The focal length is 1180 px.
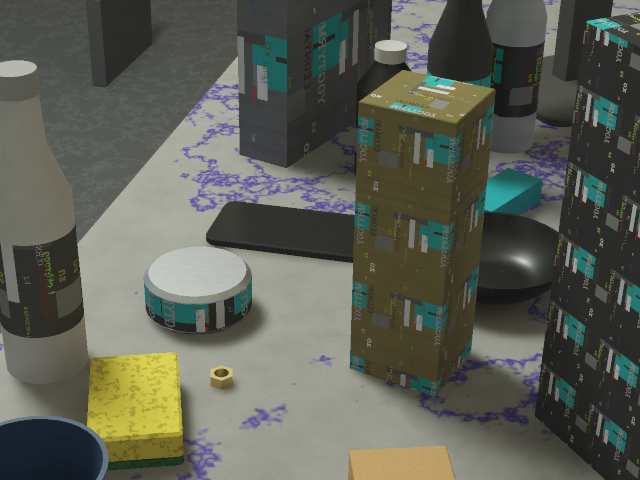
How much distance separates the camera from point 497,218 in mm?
1025

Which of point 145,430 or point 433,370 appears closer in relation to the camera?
point 145,430

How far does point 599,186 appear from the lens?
714 millimetres

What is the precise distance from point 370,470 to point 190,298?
0.788 ft

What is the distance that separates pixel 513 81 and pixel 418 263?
42.8cm

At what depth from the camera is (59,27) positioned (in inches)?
148.95

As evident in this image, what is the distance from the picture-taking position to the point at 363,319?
853mm

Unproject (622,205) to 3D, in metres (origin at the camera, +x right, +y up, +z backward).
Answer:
(0.179, 0.020, -0.699)

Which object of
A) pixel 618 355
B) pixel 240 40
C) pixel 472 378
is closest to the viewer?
pixel 618 355

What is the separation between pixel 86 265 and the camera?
100.6 cm

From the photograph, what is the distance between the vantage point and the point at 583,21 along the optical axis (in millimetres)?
1339

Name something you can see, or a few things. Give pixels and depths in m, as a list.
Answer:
- phone (284, 231): 1.047 m
- nut (221, 377): 0.854 m

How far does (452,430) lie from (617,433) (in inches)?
4.66

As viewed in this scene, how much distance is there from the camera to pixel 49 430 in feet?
2.248

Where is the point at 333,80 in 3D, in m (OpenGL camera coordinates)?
(0.014, 0.163, -1.211)

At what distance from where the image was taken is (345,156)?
1204mm

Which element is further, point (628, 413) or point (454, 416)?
point (454, 416)

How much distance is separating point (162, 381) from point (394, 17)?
2.928ft
